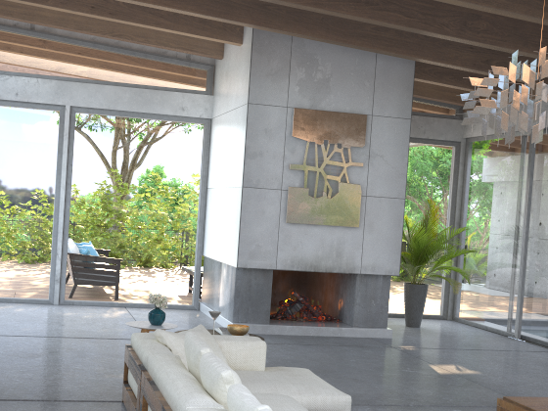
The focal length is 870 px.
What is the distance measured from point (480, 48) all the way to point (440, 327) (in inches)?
157

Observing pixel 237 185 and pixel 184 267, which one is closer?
pixel 237 185

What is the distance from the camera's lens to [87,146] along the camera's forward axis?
11.7m

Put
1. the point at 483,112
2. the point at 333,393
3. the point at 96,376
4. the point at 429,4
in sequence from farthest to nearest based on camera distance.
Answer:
1. the point at 429,4
2. the point at 96,376
3. the point at 333,393
4. the point at 483,112

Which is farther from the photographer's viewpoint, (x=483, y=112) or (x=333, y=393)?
(x=333, y=393)

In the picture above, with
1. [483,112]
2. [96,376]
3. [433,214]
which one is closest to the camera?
[483,112]

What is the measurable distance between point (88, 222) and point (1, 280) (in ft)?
4.54

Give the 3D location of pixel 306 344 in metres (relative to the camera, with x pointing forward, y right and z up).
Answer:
(9.63, 0.36, -1.55)

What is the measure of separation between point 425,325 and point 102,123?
208 inches

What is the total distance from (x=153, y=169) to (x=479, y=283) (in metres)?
4.89

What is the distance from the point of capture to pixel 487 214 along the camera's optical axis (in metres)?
12.4

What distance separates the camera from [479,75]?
11404 mm

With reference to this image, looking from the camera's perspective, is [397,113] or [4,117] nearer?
[397,113]

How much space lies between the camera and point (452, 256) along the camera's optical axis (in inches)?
469

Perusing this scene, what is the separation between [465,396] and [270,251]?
3.49 m

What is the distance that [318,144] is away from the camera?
10298 mm

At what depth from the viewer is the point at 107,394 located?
6396mm

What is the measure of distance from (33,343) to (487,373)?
4.48 meters

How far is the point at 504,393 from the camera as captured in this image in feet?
24.9

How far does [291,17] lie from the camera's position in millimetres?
9593

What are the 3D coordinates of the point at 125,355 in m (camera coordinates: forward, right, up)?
(6.16, -1.07, -1.08)

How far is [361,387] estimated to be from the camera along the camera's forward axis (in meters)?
7.42

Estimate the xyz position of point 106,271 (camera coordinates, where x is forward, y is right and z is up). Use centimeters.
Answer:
(1181, -230, -91)
